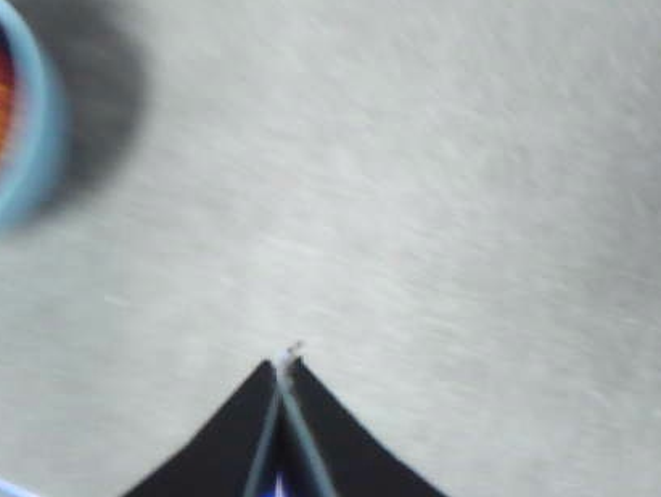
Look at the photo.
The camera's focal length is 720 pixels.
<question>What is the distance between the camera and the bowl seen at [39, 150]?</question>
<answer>28.4 centimeters</answer>
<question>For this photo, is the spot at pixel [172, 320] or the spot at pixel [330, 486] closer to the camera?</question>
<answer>the spot at pixel [330, 486]</answer>
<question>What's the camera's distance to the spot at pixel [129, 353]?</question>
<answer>30.9 centimeters</answer>
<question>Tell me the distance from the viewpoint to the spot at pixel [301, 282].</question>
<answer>29.8 centimeters</answer>
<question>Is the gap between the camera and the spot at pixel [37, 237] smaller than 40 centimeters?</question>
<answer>yes</answer>
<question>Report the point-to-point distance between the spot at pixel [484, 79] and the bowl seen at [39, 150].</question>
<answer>18.0 centimeters</answer>
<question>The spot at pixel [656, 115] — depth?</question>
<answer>27.7 centimeters</answer>
